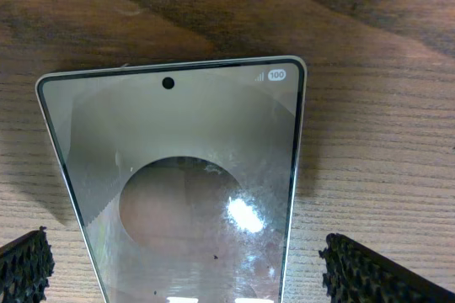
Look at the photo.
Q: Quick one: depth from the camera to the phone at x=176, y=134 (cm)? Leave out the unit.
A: 9.5
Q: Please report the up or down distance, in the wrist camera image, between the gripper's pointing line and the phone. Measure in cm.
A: 3.6 up
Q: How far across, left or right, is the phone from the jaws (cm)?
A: 0.5 left
